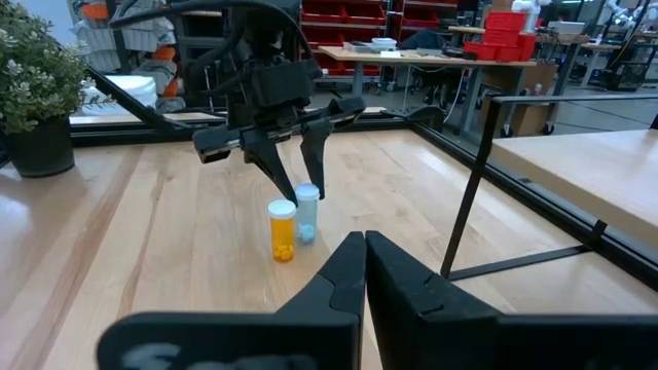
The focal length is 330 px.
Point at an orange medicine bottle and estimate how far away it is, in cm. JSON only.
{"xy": [282, 209], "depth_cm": 31.7}
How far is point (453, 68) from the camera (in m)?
3.080
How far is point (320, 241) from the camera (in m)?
0.376
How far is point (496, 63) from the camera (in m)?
2.677
